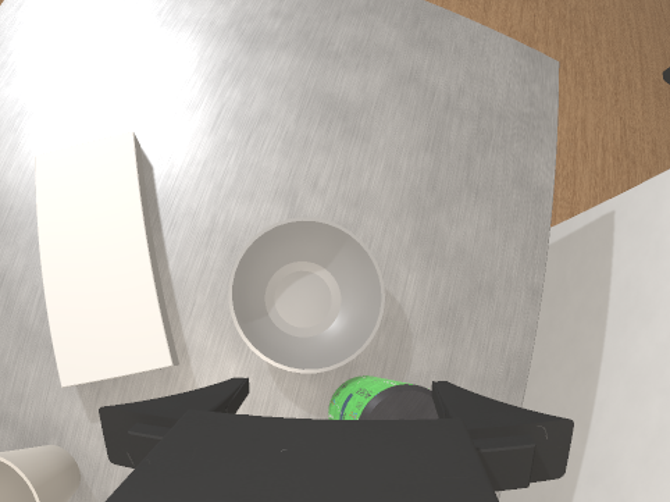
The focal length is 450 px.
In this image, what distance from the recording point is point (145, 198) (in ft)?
1.266

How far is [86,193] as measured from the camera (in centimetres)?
35.5

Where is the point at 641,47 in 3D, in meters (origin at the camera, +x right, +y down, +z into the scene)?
(1.450, -0.946, 1.617)

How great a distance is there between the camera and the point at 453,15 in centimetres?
51.1

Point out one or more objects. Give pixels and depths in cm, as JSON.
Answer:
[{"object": "bowl", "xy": [306, 295], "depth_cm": 39.9}, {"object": "cup", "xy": [13, 498], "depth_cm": 26.9}, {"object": "box", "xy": [100, 263], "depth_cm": 34.5}]

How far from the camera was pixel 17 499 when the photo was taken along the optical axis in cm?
27.2

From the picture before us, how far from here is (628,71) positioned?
1.548 metres

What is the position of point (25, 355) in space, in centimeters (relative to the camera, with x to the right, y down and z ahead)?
(-28.8, 10.1, 34.3)

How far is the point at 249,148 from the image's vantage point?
424mm

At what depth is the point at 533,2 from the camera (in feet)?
4.996

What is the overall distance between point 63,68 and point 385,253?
406mm

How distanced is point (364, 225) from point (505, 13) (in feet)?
4.942

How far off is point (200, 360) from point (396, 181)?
0.254 meters

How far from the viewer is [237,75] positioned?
0.439 metres

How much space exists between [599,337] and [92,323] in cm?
84.1
